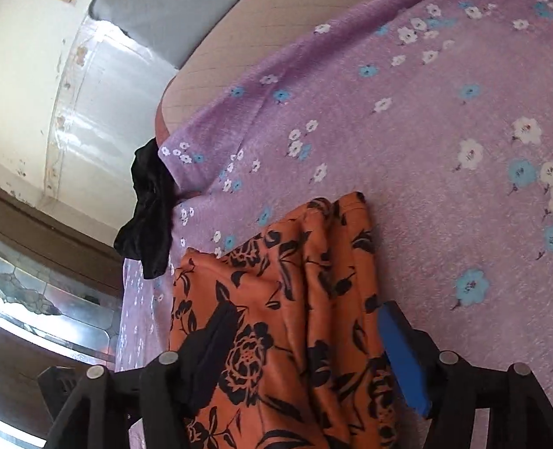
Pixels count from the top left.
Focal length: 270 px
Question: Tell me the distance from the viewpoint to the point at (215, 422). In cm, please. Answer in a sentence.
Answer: Measured from the camera, the point at (215, 422) is 17.1 cm away.

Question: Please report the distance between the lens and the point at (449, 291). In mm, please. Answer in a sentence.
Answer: The camera sees the point at (449, 291) at a depth of 134 mm.

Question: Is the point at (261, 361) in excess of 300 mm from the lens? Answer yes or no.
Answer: no

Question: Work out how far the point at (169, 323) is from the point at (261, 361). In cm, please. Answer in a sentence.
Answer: The distance separating the point at (169, 323) and the point at (261, 361) is roughly 32.5 cm.

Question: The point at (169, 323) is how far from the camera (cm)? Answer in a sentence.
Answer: From where the picture was taken, the point at (169, 323) is about 41.3 cm away.

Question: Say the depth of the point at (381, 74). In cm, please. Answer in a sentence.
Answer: Measured from the camera, the point at (381, 74) is 26.9 cm away.

